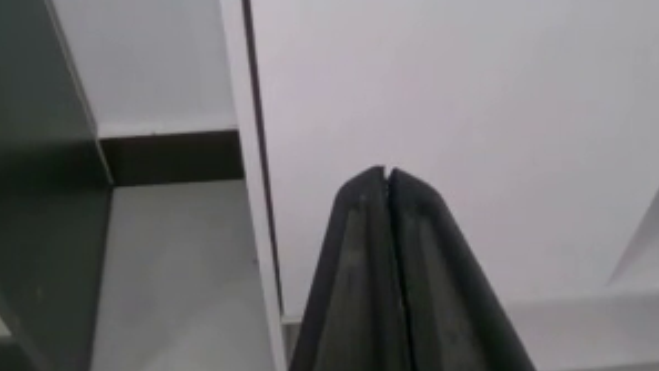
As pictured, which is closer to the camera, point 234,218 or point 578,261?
point 578,261

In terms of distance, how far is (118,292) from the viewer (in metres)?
0.673

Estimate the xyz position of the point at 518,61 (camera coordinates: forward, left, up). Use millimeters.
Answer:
(340, -87, 57)

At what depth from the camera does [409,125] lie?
366 millimetres

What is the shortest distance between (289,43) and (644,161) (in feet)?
0.703

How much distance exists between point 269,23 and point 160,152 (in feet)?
1.486

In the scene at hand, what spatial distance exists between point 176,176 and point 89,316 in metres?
0.177

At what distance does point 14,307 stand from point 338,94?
28.1 centimetres

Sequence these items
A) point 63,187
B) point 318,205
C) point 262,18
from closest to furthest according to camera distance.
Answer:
point 262,18, point 318,205, point 63,187

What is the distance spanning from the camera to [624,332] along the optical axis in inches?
24.70

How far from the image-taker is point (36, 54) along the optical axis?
56.1 cm

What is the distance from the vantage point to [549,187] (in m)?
0.416

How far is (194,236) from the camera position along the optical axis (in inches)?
27.81

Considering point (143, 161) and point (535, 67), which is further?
point (143, 161)

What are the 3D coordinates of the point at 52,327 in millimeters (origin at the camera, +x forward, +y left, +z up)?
(545, 211, -108)

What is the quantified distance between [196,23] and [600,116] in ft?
1.216

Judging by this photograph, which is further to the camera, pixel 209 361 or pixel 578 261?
pixel 209 361

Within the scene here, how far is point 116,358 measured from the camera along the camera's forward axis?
2.083ft

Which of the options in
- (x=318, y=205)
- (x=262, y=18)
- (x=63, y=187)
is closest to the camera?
(x=262, y=18)

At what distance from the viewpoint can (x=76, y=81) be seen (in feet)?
2.139

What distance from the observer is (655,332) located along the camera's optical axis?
62.9 centimetres

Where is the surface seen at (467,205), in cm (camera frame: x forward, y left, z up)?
(42.3, -8.0, -1.2)

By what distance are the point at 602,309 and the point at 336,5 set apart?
443 millimetres
